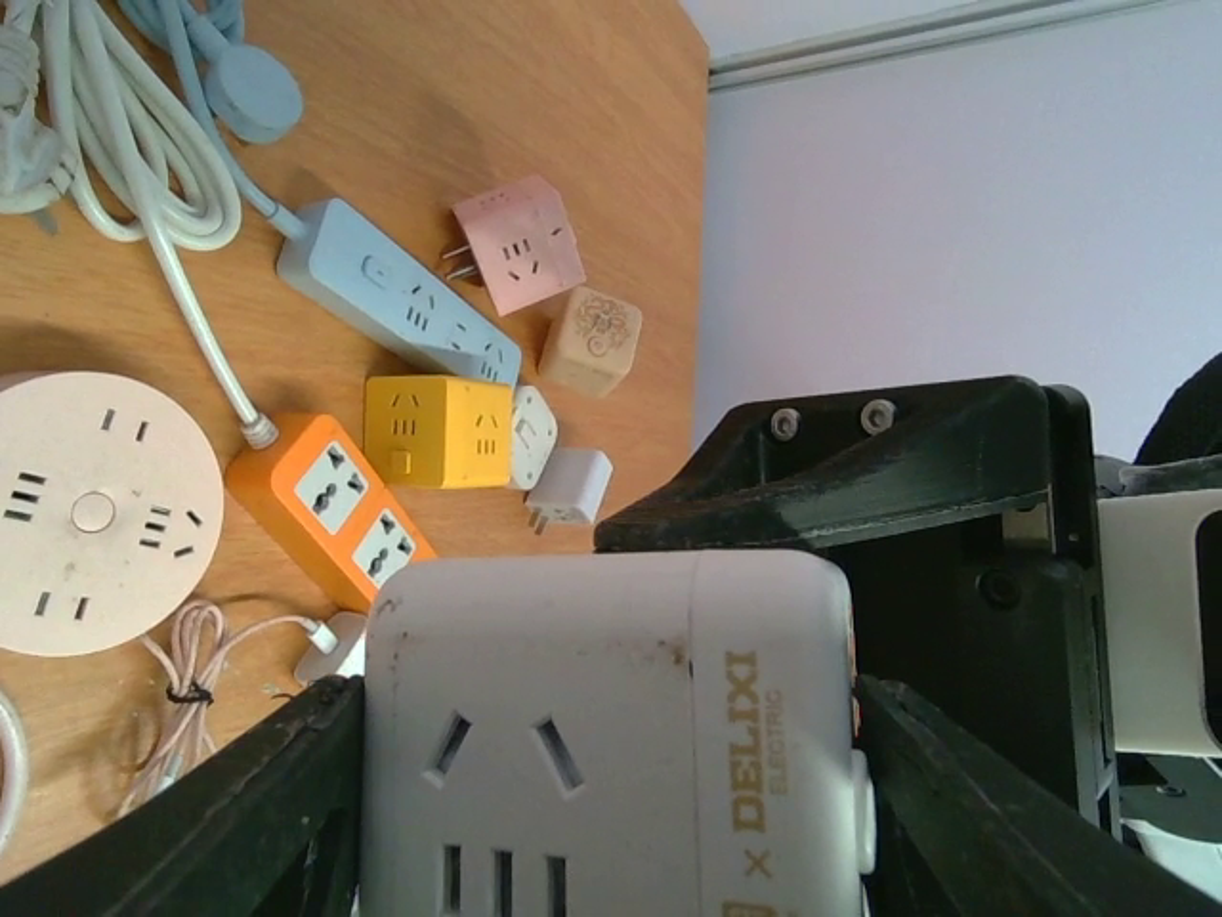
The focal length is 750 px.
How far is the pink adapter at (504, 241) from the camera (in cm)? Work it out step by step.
Physical size ~ 7.1 cm
Opposite edges: (486, 193), (529, 304)
Apparent size = sqrt((529 - 486)**2 + (304 - 193)**2) = 119 px
Distance = focal length * physical size / apparent size = 750 * 7.1 / 119 = 44.7 cm
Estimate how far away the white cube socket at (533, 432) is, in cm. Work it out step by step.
Physical size ~ 6.9 cm
Opposite edges: (531, 488), (536, 391)
Apparent size = sqrt((536 - 531)**2 + (488 - 391)**2) = 97 px
Distance = focal length * physical size / apparent size = 750 * 6.9 / 97 = 53.4 cm
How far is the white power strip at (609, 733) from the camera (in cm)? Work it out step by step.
Physical size ~ 5.4 cm
Opposite edges: (367, 733), (850, 733)
Apparent size = 850 - 367 = 483 px
Distance = focal length * physical size / apparent size = 750 * 5.4 / 483 = 8.4 cm
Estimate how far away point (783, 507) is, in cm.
11.2
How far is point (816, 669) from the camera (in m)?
0.08
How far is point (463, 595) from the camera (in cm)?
8.9
